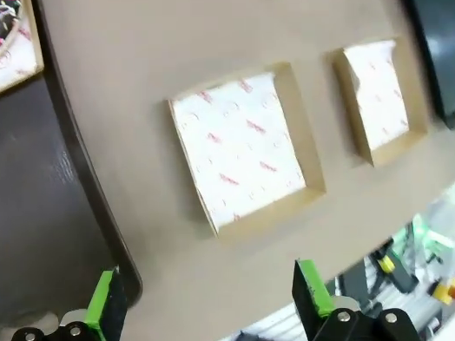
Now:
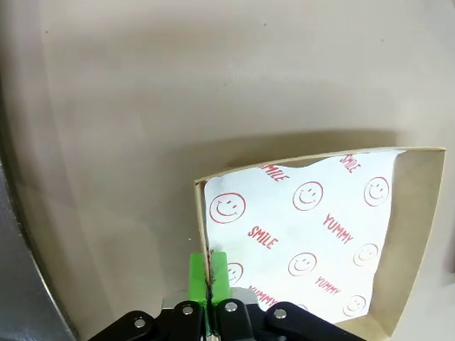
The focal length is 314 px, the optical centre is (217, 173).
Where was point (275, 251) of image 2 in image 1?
[225, 146]
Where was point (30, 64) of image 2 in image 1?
[72, 70]
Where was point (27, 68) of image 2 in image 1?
[70, 72]
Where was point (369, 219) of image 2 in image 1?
[269, 116]
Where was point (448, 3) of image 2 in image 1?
out of view
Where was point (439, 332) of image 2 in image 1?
[377, 210]
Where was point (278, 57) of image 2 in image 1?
[195, 46]
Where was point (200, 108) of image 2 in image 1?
[164, 76]
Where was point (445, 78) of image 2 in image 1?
[289, 35]
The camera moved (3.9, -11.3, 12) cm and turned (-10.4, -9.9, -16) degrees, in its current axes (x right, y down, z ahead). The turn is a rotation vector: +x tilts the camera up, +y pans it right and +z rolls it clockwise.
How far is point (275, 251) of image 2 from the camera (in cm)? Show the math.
Same point in image 1: (225, 146)
Lens distortion: small
Without the rotation = (225, 146) rotated by (10.4, 9.9, 16) degrees = (297, 98)
Shift in y = 98 - 251 = -153 px
Pixels from centre = 98 - 173 = -75 px
Depth = (focal length * move down - pixels from centre * move ahead) / shift = (314 * (-11.3) - (-75) * 12) / (-153) = (-3548.2 - (-900)) / (-153) = -2648.2 / (-153) = 17.3 cm
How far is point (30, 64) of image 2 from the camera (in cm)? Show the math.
Same point in image 1: (72, 70)
Lens distortion: too large to triangulate
Depth by eye ~ 12.7 cm
